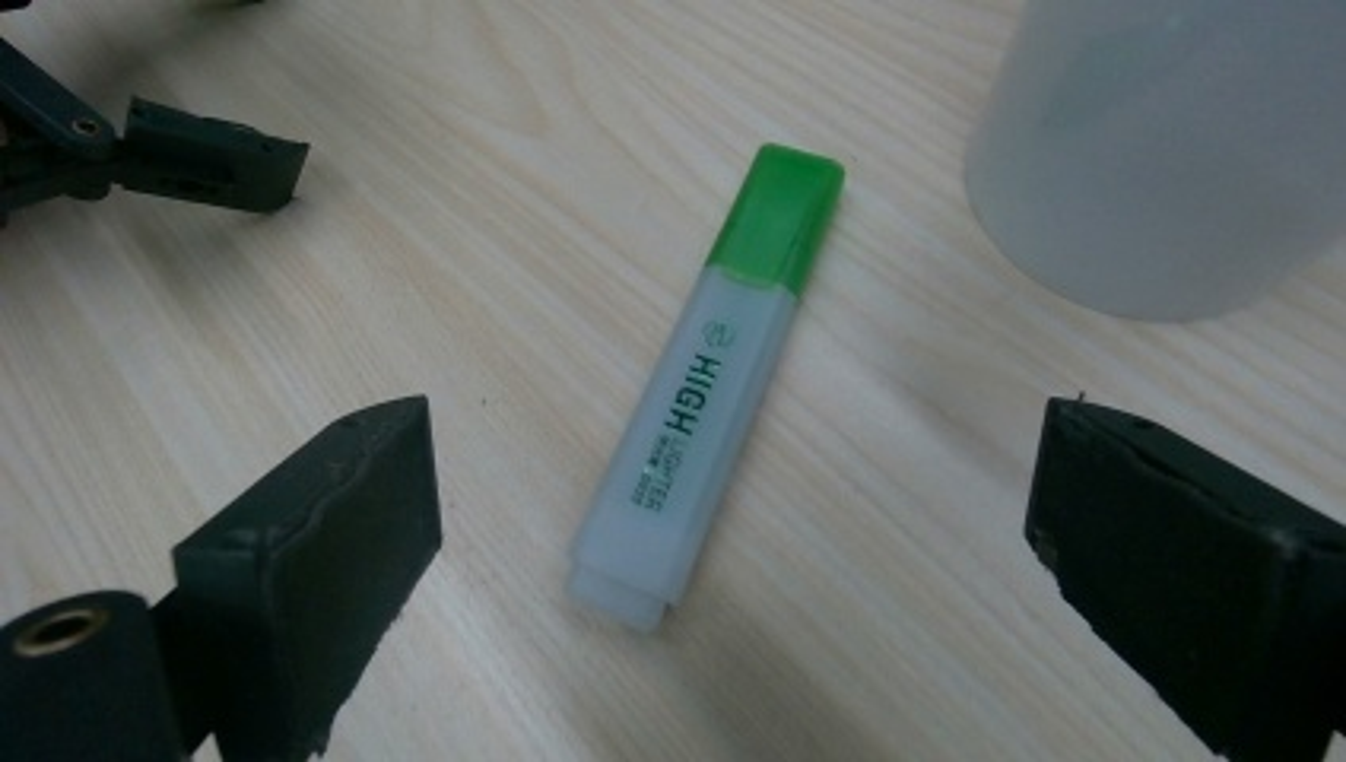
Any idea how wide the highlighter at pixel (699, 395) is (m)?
0.025m
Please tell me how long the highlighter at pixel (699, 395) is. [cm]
11.9cm
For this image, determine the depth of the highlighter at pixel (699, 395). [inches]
6.0in
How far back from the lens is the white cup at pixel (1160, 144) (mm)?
123mm
